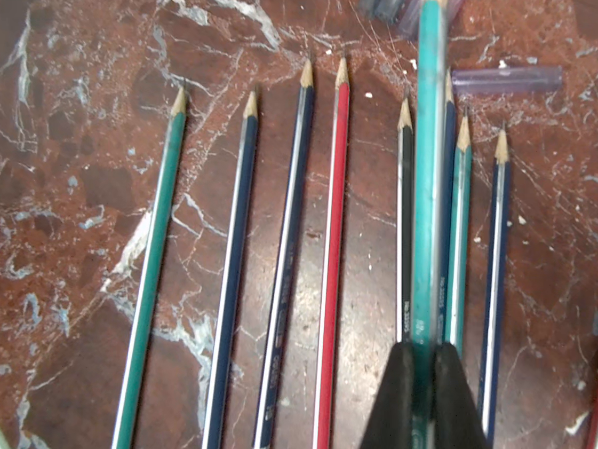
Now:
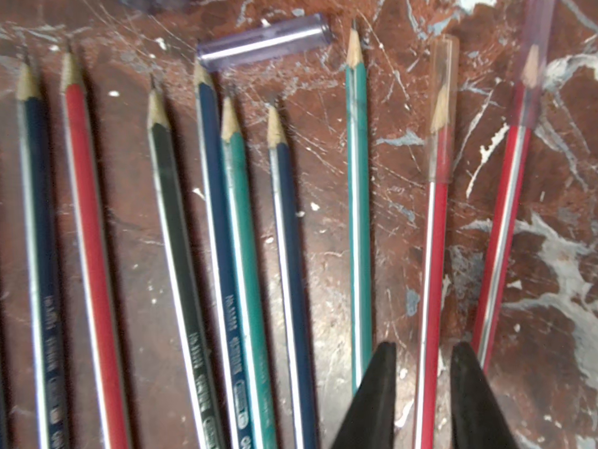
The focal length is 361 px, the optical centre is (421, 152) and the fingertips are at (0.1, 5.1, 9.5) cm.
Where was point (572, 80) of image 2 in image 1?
out of view
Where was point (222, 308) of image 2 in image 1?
[436, 287]
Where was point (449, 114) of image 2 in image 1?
out of view
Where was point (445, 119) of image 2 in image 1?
out of view
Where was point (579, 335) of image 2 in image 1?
out of view
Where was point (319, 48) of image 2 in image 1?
[546, 91]
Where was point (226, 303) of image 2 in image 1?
[439, 283]
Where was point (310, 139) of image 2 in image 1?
[526, 163]
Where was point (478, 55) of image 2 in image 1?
out of view
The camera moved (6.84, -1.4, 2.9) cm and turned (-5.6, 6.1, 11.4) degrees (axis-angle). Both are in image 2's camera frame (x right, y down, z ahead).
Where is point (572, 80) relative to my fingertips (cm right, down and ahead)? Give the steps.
In image 1: out of view, so can't triangulate
Estimated depth ≈ 12.6 cm
Right of the camera ≈ 5.3 cm
Down from the camera ≈ -2.3 cm
From the fingertips = (right, down, depth) - fingertips = (5.3, -2.3, 12.6) - (0.1, 5.1, 9.5) = (5.2, -7.4, 3.1) cm
Between the fingers? no
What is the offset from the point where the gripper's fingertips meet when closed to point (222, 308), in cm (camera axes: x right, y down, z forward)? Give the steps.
In image 1: (436, 287)
Lens distortion: small
Without the rotation = (436, 287) rotated by (5.6, -6.1, -11.4) degrees = (420, 246)
Disparity in x = 420 - 222 = 198 px
Pixels from centre = 420 - 421 = -1 px
Depth = (focal length * move right - pixels from centre * move ahead) / disparity = (361 * 6.84 - (-1) * 2.9) / 198 = (2469.24 - (-2.9)) / 198 = 2472.14 / 198 = 12.5 cm
Right of the camera ≈ -6.9 cm
Down from the camera ≈ 5.1 cm
From the fingertips = (right, down, depth) - fingertips = (-6.9, 5.1, 12.5) - (0.1, 5.1, 9.5) = (-7.0, 0.0, 3.0) cm
Between the fingers? no
